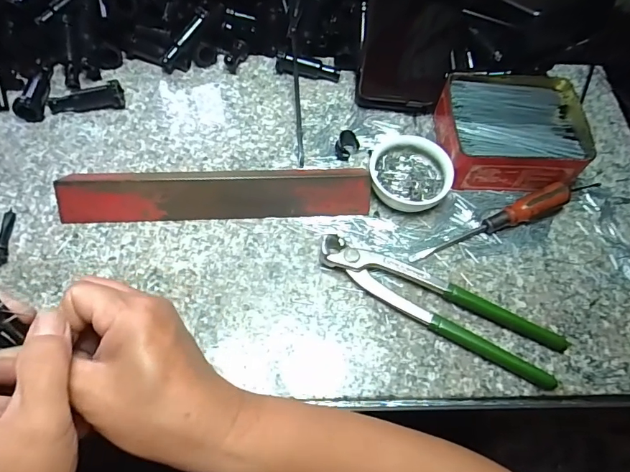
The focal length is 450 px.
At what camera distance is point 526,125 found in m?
0.428

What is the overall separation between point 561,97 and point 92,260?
0.455m

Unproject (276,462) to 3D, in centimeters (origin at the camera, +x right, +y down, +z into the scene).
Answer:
(-2.0, 11.8, 23.5)

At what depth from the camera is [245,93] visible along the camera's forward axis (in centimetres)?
46.5

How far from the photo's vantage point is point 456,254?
391 millimetres

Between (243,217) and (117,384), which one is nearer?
(117,384)

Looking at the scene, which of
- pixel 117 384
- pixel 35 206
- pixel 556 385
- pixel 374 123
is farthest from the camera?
pixel 374 123

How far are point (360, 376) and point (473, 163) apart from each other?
205 millimetres

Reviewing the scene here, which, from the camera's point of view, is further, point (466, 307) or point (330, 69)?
point (330, 69)

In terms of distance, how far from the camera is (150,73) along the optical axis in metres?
0.471

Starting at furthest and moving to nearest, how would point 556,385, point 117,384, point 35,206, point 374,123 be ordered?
point 374,123 → point 35,206 → point 556,385 → point 117,384

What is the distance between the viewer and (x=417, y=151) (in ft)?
1.378

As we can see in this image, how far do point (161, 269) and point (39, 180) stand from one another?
0.146m

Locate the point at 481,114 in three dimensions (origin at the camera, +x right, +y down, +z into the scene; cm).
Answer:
(15.7, -11.5, 42.7)

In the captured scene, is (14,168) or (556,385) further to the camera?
(14,168)

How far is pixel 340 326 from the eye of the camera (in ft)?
1.162

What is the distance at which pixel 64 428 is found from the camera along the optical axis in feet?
0.651

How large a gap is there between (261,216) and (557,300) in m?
0.259

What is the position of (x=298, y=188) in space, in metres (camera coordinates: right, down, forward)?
(-0.014, -0.041, 0.390)

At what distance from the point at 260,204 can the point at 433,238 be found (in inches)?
6.04

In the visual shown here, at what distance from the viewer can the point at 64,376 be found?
0.210 metres

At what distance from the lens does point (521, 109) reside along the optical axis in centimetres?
43.7

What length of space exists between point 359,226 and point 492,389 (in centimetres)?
16.6
